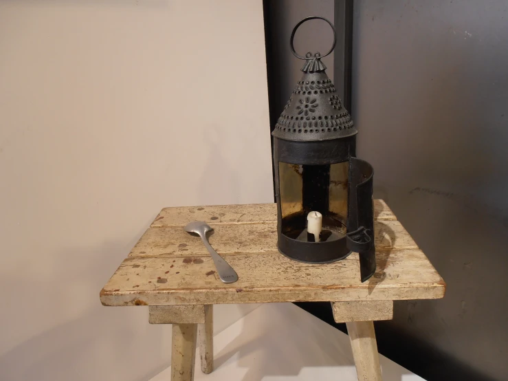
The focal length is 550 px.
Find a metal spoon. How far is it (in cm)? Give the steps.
Location: (216, 258)
Edge pixels: (193, 221), (232, 282)
Apparent span = sqrt((232 - 193)^2 + (282 - 221)^2) = 72 px
Real span: about 11.8 cm
Distance from the camera = focal length * real span / apparent span = 550 * 11.8 / 72 = 90.1 cm
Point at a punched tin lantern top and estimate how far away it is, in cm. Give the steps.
Location: (314, 102)
Edge pixels: (311, 17), (314, 139)
Apparent span = sqrt((314 - 311)^2 + (139 - 17)^2) = 122 px
Real span: about 19.1 cm
Distance from the camera = focal length * real span / apparent span = 550 * 19.1 / 122 = 86.1 cm
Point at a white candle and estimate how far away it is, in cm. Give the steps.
Location: (315, 224)
Edge pixels: (313, 212), (315, 241)
Apparent span = sqrt((315 - 313)^2 + (241 - 212)^2) = 29 px
Real span: about 5.0 cm
Distance from the camera = focal length * real span / apparent span = 550 * 5.0 / 29 = 94.8 cm
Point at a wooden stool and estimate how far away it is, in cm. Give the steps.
Location: (262, 280)
Edge pixels: (111, 277), (444, 282)
Apparent span = sqrt((444 - 111)^2 + (282 - 277)^2) = 333 px
Real span: about 53.8 cm
Distance from the camera = focal length * real span / apparent span = 550 * 53.8 / 333 = 88.9 cm
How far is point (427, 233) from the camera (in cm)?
116.3
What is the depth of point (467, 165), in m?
1.061
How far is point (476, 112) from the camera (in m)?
1.022
